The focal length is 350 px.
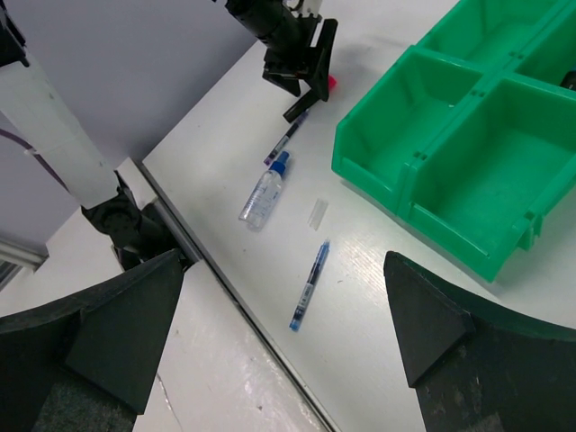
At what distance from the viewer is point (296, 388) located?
395 millimetres

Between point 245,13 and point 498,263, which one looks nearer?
point 498,263

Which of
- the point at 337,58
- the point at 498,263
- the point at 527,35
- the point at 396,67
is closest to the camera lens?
the point at 498,263

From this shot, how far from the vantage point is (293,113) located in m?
0.60

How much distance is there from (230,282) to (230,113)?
1.178ft

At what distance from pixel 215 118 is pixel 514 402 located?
28.64 inches

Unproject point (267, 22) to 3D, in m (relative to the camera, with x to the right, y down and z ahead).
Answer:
(-0.037, -0.250, 0.458)

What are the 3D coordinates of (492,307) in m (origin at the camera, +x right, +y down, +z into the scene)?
(0.049, 0.023, 0.088)

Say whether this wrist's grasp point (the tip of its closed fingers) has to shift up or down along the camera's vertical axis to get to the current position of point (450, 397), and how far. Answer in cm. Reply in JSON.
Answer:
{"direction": "down", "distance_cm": 2.6}

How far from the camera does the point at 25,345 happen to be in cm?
6.4

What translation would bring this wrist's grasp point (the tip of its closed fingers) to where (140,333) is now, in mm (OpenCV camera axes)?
(-43, 18, -39)

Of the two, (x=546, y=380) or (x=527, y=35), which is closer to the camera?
(x=546, y=380)

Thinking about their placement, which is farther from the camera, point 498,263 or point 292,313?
point 292,313

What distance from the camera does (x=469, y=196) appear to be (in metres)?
0.40

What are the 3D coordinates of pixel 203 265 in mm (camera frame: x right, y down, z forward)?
(-141, 80, 542)

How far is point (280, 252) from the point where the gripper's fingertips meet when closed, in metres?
0.34

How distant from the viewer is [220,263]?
533mm

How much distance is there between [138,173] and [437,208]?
2.028ft

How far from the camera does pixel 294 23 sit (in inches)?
19.12

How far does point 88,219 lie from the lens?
48.8cm

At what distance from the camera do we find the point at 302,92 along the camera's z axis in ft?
2.05

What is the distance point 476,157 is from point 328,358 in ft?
0.94

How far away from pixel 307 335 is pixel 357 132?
25.9 cm

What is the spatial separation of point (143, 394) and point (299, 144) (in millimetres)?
493

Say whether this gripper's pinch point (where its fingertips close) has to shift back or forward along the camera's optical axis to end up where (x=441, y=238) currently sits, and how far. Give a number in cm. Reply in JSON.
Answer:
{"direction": "forward", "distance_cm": 21.0}

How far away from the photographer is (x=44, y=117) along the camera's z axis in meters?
0.39

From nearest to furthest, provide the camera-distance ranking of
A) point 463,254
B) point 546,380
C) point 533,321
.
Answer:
point 546,380 → point 533,321 → point 463,254
